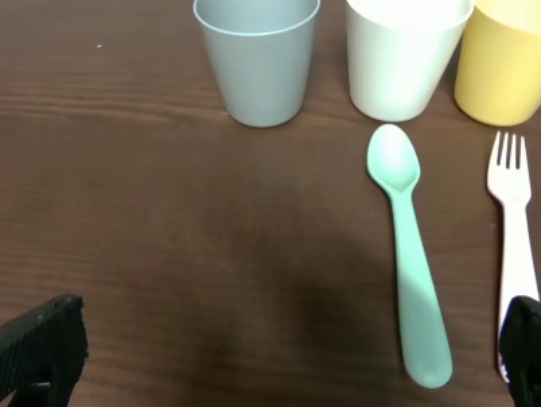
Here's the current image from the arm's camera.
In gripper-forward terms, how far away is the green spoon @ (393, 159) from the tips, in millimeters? 184 mm from the fingertips.
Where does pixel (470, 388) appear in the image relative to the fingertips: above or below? In the image, pixel (470, 388) is below the fingertips.
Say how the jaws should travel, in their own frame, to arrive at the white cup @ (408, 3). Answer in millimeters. In the end effector's frame, the offset from the fingertips to the white cup @ (408, 3) is 85 mm right, 40 mm up and 253 mm forward.
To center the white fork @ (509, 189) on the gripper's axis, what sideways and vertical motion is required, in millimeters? To line the gripper up with the white fork @ (509, 189) in its own frame, it should move 138 mm right and 59 mm down.
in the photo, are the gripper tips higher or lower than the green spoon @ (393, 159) In the photo, the gripper tips appear lower than the green spoon @ (393, 159).
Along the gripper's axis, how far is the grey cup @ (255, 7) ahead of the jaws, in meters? It's 0.248 m.
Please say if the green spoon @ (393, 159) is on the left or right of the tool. Easy: right.
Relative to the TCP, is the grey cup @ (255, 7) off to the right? no
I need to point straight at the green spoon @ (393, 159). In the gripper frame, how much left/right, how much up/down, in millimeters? Move the gripper 69 mm right and 48 mm down.
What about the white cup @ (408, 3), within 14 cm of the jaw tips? no
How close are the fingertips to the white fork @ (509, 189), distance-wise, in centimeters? About 22.3 cm straight-line.
